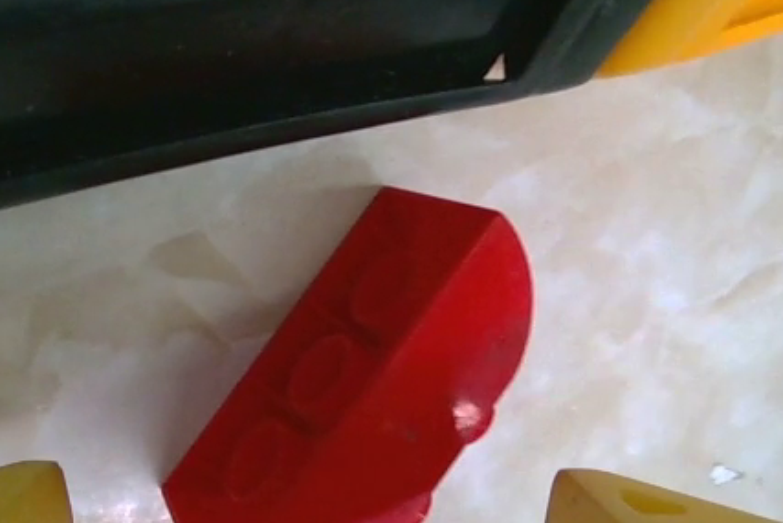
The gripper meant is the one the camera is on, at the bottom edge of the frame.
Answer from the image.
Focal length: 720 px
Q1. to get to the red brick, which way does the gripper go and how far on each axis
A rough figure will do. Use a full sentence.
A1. To bring the fingertips to the red brick, the gripper must move 1 cm right, 1 cm up and 1 cm forward.

